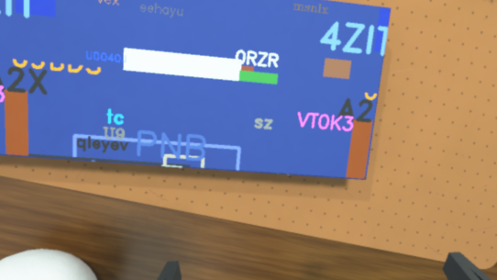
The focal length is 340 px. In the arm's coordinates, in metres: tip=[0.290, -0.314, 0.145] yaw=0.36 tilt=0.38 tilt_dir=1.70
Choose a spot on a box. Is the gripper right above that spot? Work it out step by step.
Box: pixel (162, 72)
Where the gripper would land: (264, 180)
Offset right in the picture ≈ -0.052 m
Offset up in the picture ≈ 0.064 m
Picture right, in the arm's axes = (cos(yaw), sin(yaw)) = (cos(0.36), sin(0.36)) = (0.936, 0.352)
Picture up, in the arm's axes = (-sin(yaw), cos(yaw)) = (-0.352, 0.936)
Move = offset right × picture right + offset up × picture up = -0.052 × (0.936, 0.352) + 0.064 × (-0.352, 0.936) = (-0.071, 0.042) m
Target = tip + move = (0.290, -0.314) + (-0.071, 0.042) = (0.219, -0.272) m
Length of the move = √((-0.071)² + 0.042²) = 0.082 m
Lined up (within 0.02 m)? 0.082 ≥ 0.02, so no
